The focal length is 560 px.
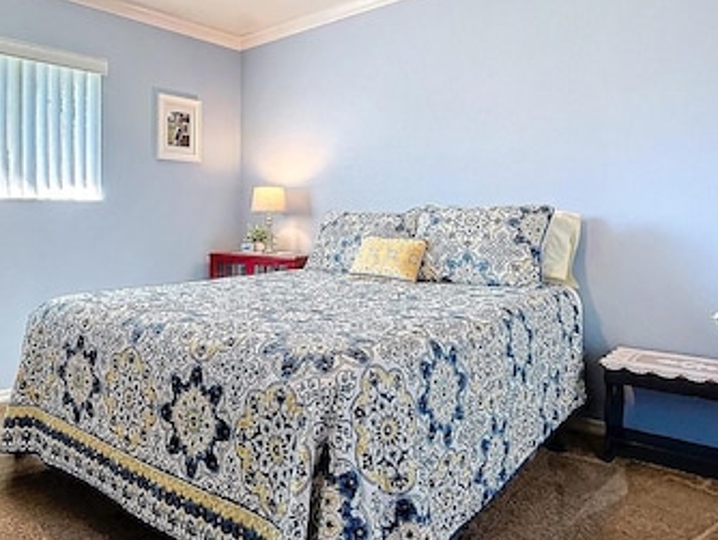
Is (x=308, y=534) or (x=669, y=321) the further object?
(x=669, y=321)

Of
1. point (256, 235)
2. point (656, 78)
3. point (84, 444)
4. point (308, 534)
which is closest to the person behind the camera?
point (308, 534)

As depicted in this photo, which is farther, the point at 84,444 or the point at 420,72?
the point at 420,72

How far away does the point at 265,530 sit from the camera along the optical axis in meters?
1.49

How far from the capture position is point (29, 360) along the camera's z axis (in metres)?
2.20

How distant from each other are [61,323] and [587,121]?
9.10 ft

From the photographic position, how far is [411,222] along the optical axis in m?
3.35

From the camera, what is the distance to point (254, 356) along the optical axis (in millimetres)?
1553

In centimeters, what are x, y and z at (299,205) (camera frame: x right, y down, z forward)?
(-49, -52, 429)

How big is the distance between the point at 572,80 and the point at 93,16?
3.02m

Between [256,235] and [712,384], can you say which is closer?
[712,384]

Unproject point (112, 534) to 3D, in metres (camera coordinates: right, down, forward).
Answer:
(-0.86, 0.90, 1.92)

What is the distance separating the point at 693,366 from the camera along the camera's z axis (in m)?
2.70

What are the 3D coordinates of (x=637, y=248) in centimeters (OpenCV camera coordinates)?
(134, -13, 304)

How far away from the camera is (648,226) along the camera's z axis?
3008 mm

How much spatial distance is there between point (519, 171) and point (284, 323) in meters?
2.05

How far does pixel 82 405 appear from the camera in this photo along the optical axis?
6.48 ft

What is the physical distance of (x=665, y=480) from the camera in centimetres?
268

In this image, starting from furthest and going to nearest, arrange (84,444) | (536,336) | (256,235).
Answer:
(256,235)
(536,336)
(84,444)

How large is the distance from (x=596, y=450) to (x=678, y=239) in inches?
42.3

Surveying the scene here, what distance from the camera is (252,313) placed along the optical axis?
1.98 meters

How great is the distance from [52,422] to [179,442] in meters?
0.80

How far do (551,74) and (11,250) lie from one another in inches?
130
